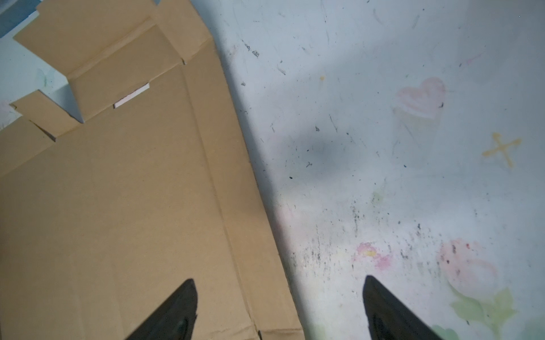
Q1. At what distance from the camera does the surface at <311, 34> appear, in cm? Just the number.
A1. 18.9

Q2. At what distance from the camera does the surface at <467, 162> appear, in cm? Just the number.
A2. 15.2

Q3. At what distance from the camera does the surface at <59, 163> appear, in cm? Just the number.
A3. 25.2

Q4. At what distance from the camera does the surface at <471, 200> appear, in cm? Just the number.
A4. 14.9

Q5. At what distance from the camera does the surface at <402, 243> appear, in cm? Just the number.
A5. 15.8

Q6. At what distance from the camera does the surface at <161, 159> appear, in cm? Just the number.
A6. 21.4

